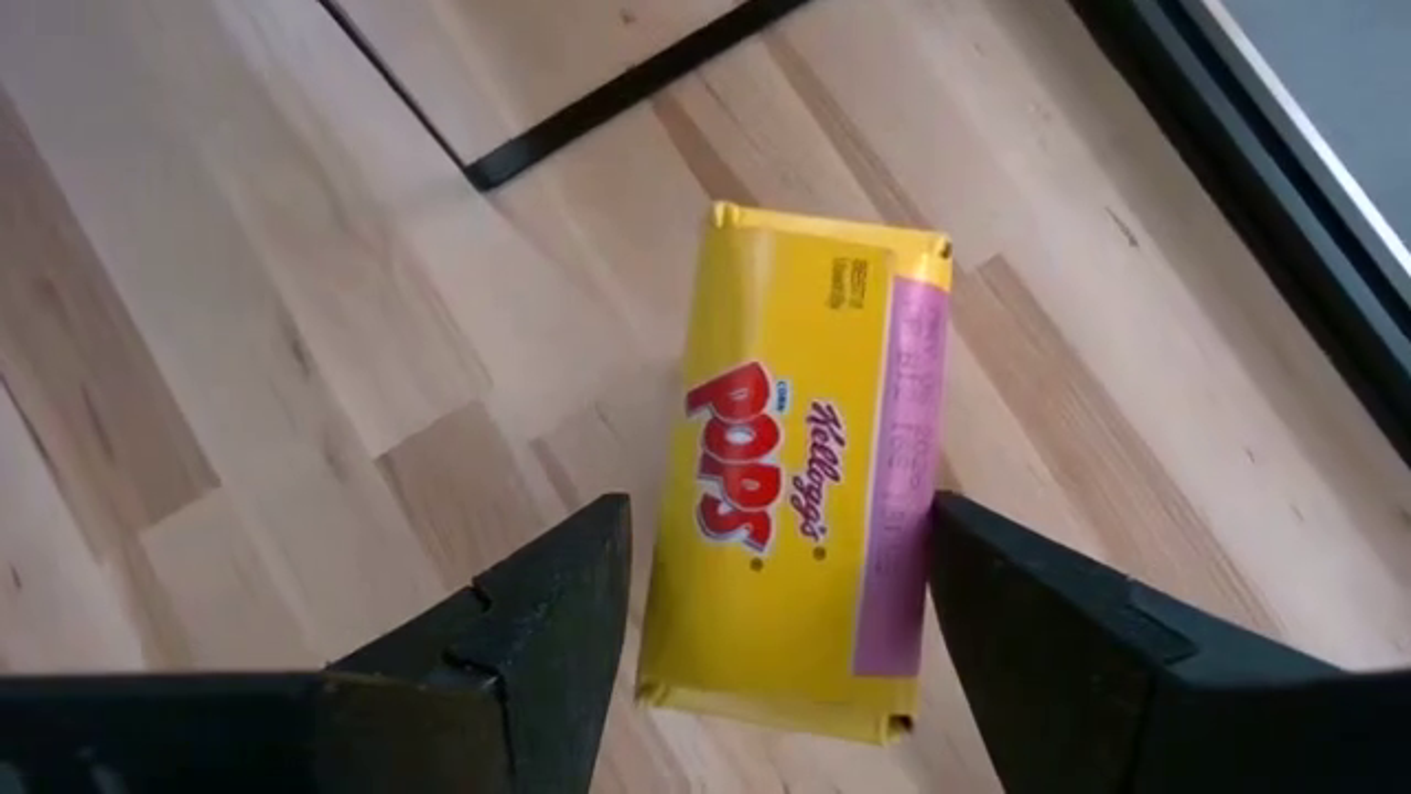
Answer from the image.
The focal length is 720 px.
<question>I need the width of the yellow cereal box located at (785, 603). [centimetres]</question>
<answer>3.7 centimetres</answer>
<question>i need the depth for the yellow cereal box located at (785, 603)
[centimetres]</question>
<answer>9.6 centimetres</answer>
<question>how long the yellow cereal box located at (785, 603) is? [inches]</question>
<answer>2.8 inches</answer>
